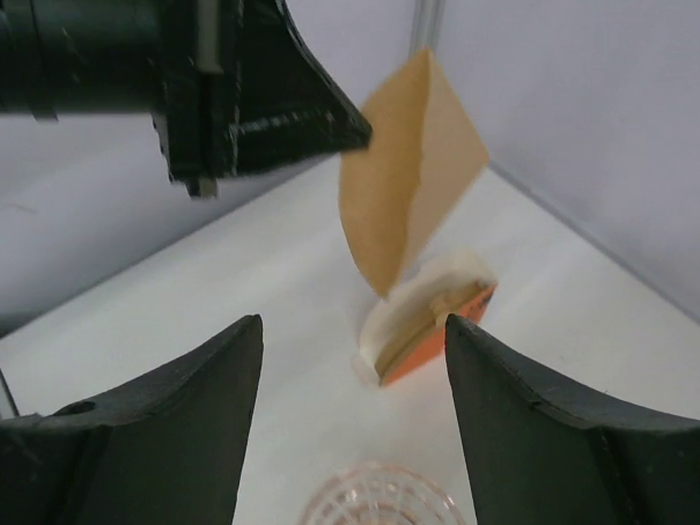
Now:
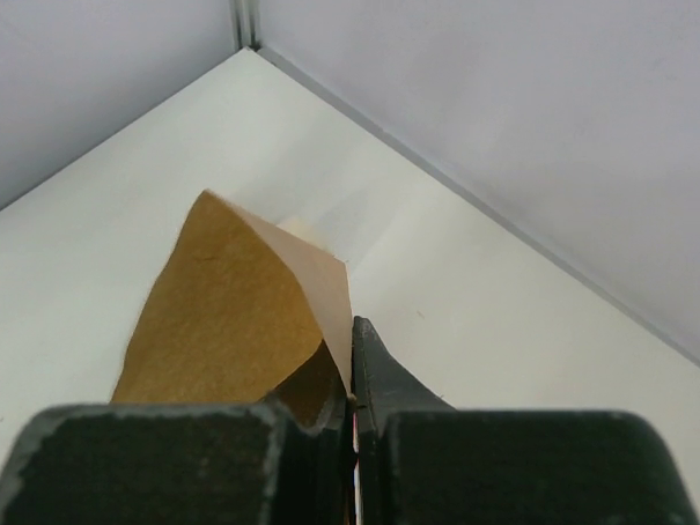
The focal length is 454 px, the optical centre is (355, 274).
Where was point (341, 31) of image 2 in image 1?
[506, 102]
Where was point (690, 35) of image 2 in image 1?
out of view
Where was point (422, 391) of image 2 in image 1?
on the gripper
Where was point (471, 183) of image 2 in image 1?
[621, 245]
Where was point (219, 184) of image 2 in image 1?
hidden
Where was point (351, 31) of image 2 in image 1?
[516, 102]
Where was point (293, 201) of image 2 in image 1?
[447, 244]
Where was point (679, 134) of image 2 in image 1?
out of view
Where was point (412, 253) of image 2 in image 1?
[558, 303]
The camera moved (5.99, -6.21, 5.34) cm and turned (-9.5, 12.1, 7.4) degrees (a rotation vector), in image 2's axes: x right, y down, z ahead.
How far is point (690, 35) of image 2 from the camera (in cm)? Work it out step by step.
Same point in image 1: out of view, so can't triangulate
Depth by eye: about 35.0 cm
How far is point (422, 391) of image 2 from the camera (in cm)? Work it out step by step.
Same point in image 1: it moves with the camera, so can't triangulate
Depth by eye: about 8.6 cm
